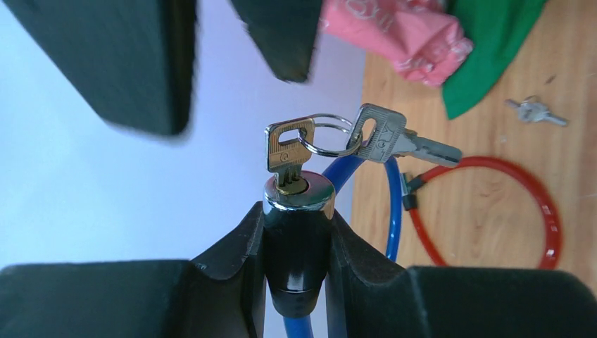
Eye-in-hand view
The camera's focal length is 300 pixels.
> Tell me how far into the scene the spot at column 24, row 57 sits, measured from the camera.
0.496 m
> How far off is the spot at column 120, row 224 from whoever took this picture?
0.552 m
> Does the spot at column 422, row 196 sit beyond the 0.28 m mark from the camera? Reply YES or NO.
YES
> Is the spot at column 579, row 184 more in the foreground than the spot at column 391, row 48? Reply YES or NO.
YES
